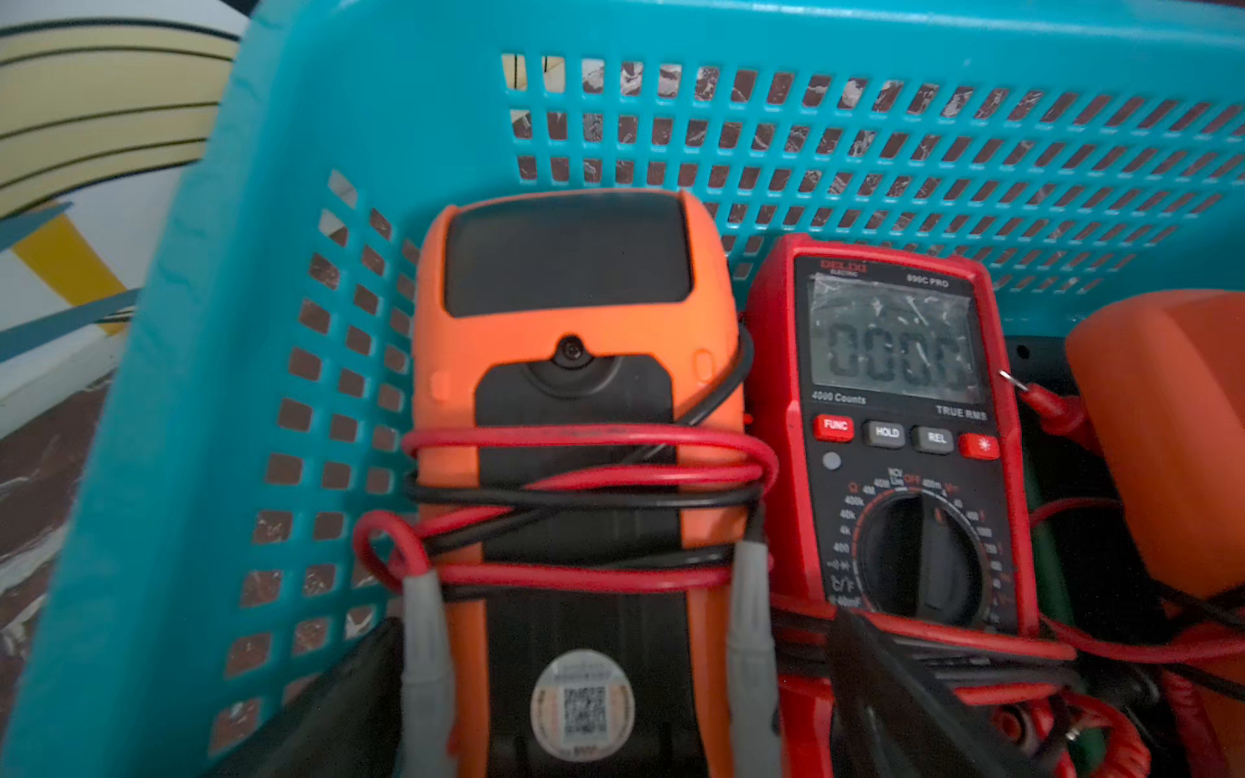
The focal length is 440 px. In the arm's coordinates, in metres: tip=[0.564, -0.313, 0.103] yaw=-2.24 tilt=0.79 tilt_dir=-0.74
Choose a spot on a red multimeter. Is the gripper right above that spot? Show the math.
Red multimeter: pixel (879, 395)
Spot straight below the gripper: (621, 633)
Gap right in the picture ≈ 0.084 m
Gap up in the picture ≈ 0.059 m
Picture right, in the arm's axes = (cos(yaw), sin(yaw)) = (cos(-2.24), sin(-2.24)) = (-0.620, -0.784)
Picture up, in the arm's axes = (-sin(yaw), cos(yaw)) = (0.784, -0.620)
Move = gap right × picture right + gap up × picture up = 0.084 × (-0.620, -0.784) + 0.059 × (0.784, -0.620) = (-0.006, -0.102) m
New position = tip + move = (0.564, -0.313) + (-0.006, -0.102) = (0.558, -0.415) m
Distance to move = √((-0.006)² + (-0.102)²) = 0.102 m
Lined up (within 0.02 m)? 0.102 ≥ 0.02, so no
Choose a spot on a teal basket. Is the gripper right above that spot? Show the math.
Teal basket: pixel (1026, 136)
Spot straight below the gripper: (621, 633)
Gap right in the picture ≈ 0.126 m
Gap up in the picture ≈ 0.130 m
Picture right, in the arm's axes = (cos(yaw), sin(yaw)) = (cos(-2.24), sin(-2.24)) = (-0.620, -0.784)
Picture up, in the arm's axes = (-sin(yaw), cos(yaw)) = (0.784, -0.620)
Move = gap right × picture right + gap up × picture up = 0.126 × (-0.620, -0.784) + 0.130 × (0.784, -0.620) = (0.024, -0.179) m
New position = tip + move = (0.564, -0.313) + (0.024, -0.179) = (0.588, -0.492) m
Distance to move = √(0.024² + (-0.179)²) = 0.181 m
Lined up (within 0.02 m)? 0.181 ≥ 0.02, so no
